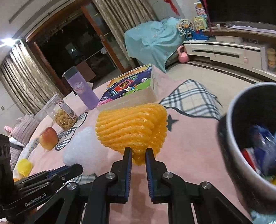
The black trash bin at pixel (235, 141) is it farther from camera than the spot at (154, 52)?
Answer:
no
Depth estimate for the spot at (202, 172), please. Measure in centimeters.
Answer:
approx. 13.5 centimeters
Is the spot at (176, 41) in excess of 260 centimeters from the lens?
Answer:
no
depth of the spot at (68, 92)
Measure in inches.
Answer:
approx. 101.2 inches
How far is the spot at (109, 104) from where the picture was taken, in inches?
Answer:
approx. 14.1 inches
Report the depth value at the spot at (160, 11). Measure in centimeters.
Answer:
approx. 190.4 centimeters
